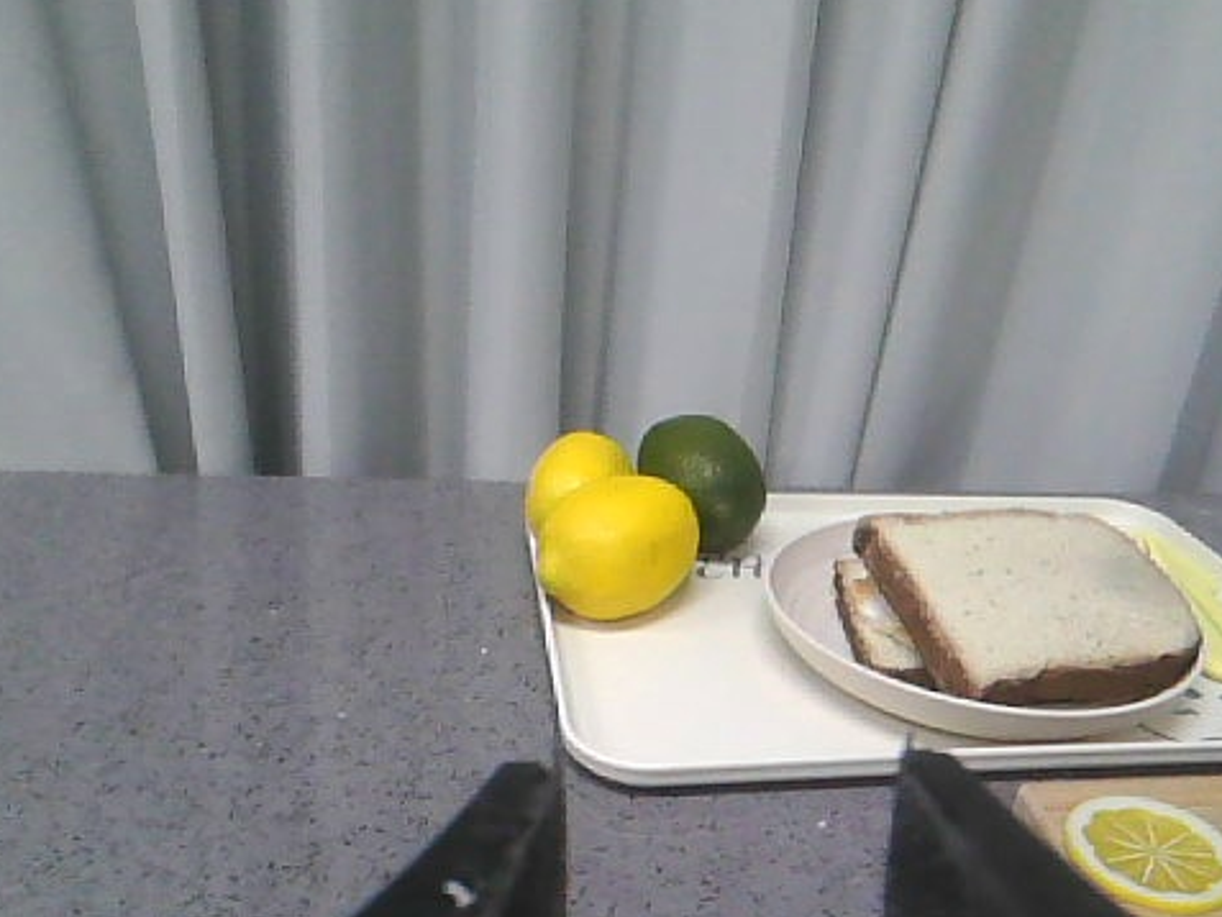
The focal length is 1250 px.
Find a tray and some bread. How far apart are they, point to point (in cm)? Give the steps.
Tray: pixel (687, 695), depth ≈ 52.4 cm
Bread: pixel (1023, 605), depth ≈ 53.1 cm
Difference in the image plane ≈ 14.6 cm
Depth difference = 53.1 - 52.4 = 0.7 cm
Total distance = √(difference in the image plane² + depth difference²) = √(14.6² + 0.7²) = 14.6 cm
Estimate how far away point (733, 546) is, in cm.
64.7
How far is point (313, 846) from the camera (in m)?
0.42
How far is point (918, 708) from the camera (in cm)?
49.5
